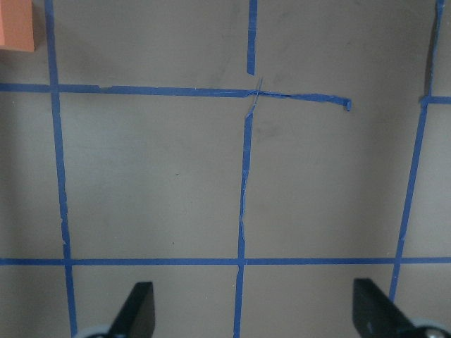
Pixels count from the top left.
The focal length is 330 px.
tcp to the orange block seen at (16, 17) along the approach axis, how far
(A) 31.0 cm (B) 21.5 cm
(B)
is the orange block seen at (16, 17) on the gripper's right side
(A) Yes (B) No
(B)
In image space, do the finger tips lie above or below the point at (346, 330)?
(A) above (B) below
(A)
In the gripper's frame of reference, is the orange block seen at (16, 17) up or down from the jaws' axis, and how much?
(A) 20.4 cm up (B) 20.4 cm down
(A)
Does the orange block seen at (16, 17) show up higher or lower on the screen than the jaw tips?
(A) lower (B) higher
(B)
